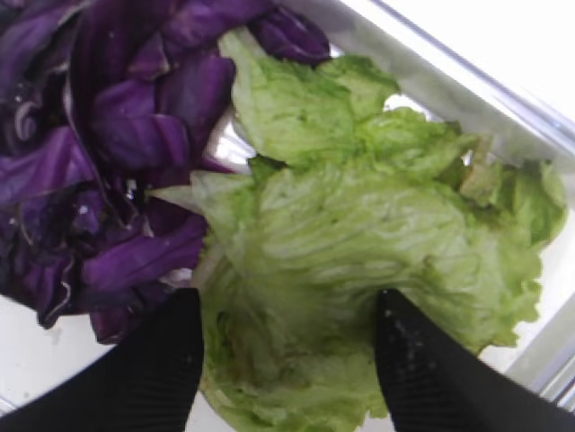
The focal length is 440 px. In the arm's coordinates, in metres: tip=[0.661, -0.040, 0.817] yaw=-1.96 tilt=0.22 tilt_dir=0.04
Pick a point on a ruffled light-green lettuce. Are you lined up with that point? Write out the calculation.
Ruffled light-green lettuce: pixel (358, 262)
Going straight down, the gripper lands at: (289, 323)
Error right in the image ~ 0.017 m
Error up in the image ~ 0.019 m
Image right, in the arm's axes = (cos(yaw), sin(yaw)) = (cos(-1.96), sin(-1.96)) = (-0.379, -0.925)
Image up, in the arm's axes = (-sin(yaw), cos(yaw)) = (0.925, -0.379)
Move = error right * image right + error up * image up = 0.017 * (-0.379, -0.925) + 0.019 * (0.925, -0.379) = (0.011, -0.023) m
Goal = tip + move = (0.661, -0.040) + (0.011, -0.023) = (0.672, -0.063) m
Length of the move = sqrt(0.011**2 + (-0.023)**2) = 0.025 m
Lined up (within 0.02 m)? 0.025 >= 0.02, so no
